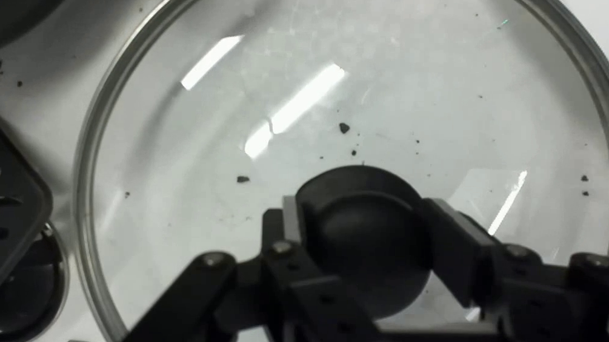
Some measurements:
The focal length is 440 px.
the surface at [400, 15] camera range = 9.7 in
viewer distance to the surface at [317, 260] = 6.1 in
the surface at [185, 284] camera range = 4.3 in
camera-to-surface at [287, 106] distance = 10.0 in
